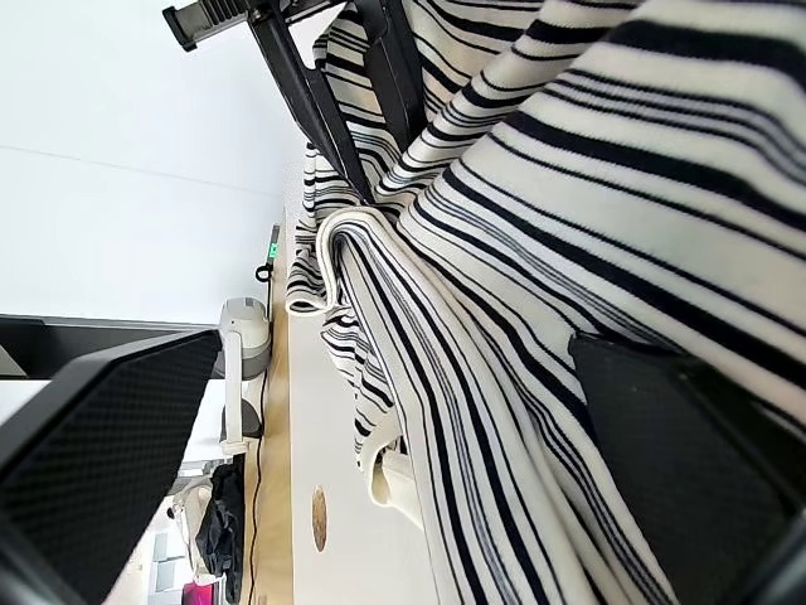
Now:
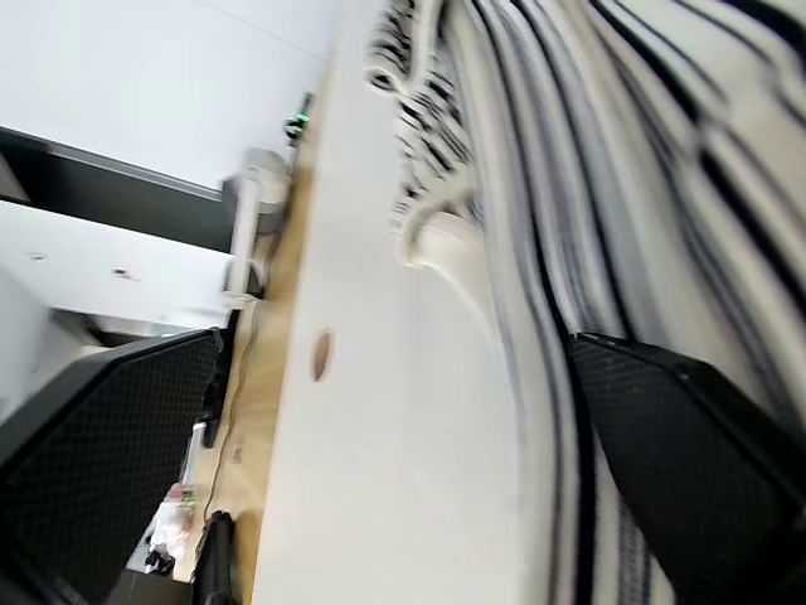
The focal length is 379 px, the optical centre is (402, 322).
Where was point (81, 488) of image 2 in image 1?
on the gripper
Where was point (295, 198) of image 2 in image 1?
[276, 338]
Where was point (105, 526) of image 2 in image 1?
on the gripper
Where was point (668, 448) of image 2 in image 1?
on the gripper
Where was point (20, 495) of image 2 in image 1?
on the gripper
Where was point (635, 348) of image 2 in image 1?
on the gripper
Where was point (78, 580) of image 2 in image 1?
on the gripper
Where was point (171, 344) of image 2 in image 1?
on the gripper
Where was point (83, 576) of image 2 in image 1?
on the gripper
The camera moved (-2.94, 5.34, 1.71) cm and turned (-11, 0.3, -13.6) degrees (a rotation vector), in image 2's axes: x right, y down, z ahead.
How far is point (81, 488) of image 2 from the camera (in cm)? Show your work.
Match in image 1: it moves with the camera, so can't triangulate
Depth ~ 5.6 cm
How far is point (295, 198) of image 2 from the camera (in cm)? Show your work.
Match in image 1: (276, 338)
Lens distortion: small
Without the rotation = (276, 338) rotated by (11, -0.3, 13.6) degrees = (280, 234)
Disparity in y = 234 - 198 = 36 px
Pixels from centre = 234 - 322 = -88 px
Depth = (focal length * move down - pixels from centre * move ahead) / disparity = (379 * 5.34 - (-88) * 1.71) / 36 = (2023.86 - (-150.48)) / 36 = 2174.34 / 36 = 60.4 cm
